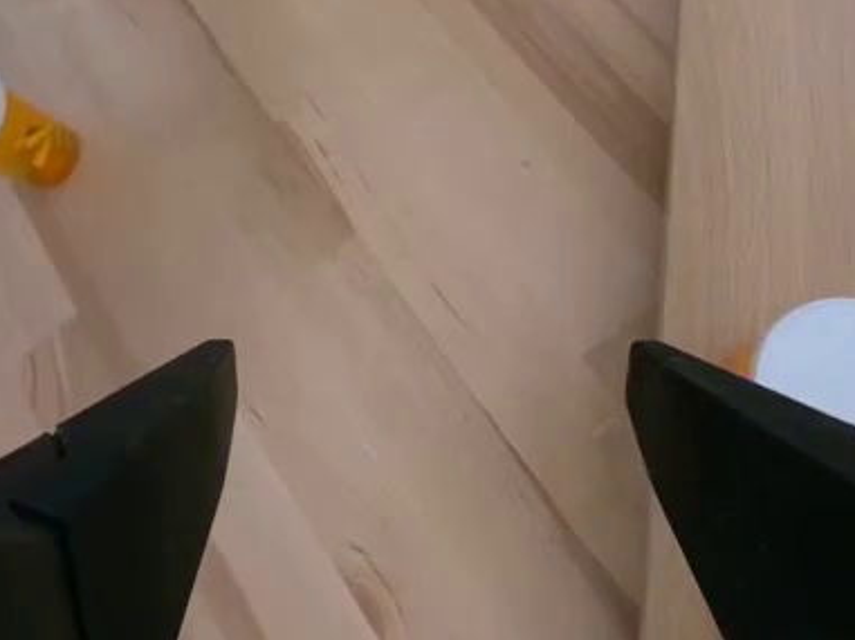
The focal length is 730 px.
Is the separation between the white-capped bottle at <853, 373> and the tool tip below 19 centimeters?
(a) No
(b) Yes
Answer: b
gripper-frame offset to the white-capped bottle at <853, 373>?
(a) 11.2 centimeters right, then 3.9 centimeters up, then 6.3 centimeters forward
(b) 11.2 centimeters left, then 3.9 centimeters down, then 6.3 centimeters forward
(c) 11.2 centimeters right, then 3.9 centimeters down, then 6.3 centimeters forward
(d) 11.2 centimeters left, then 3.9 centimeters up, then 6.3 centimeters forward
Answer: c
